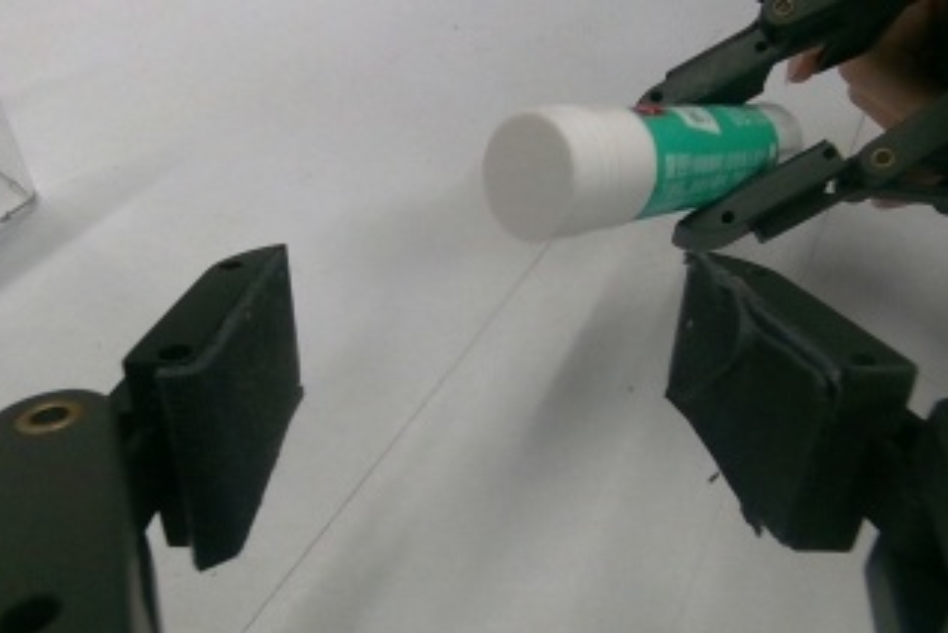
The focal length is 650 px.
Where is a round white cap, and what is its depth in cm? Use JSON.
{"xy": [566, 164], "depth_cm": 12.2}
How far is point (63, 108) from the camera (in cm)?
23.3
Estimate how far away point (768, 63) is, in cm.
16.2
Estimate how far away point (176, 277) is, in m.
0.203
